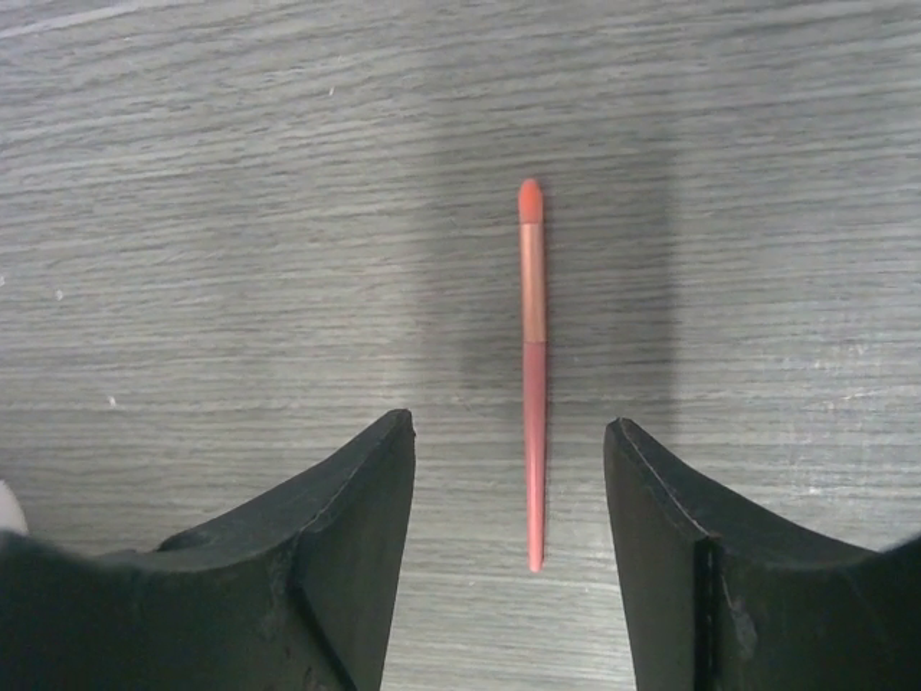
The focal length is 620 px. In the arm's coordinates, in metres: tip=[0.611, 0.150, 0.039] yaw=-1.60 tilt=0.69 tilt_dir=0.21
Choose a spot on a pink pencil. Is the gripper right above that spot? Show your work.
Pink pencil: pixel (528, 195)
Where the gripper would land: (517, 412)
Gap right in the picture ≈ 0.004 m
Gap up in the picture ≈ 0.055 m
Picture right, in the arm's axes = (cos(yaw), sin(yaw)) = (cos(-1.60), sin(-1.60)) = (-0.029, -1.000)
Picture up, in the arm's axes = (-sin(yaw), cos(yaw)) = (1.000, -0.029)
Move = gap right × picture right + gap up × picture up = 0.004 × (-0.029, -1.000) + 0.055 × (1.000, -0.029) = (0.055, -0.006) m
Goal = tip + move = (0.611, 0.150) + (0.055, -0.006) = (0.666, 0.144) m
Distance to move = √(0.055² + (-0.006)²) = 0.055 m
Lined up (within 0.02 m)? 0.055 ≥ 0.02, so no
